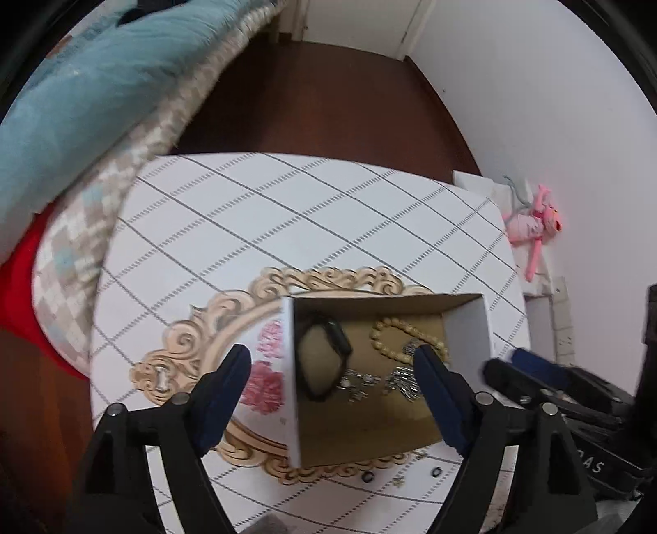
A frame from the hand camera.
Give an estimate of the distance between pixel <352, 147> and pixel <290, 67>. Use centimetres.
80.9 cm

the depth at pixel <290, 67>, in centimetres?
109.6 cm

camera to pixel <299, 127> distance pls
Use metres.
0.915 m

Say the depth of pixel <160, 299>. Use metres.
0.207 m

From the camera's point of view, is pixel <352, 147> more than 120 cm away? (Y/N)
N

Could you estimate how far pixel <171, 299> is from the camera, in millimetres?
210 mm

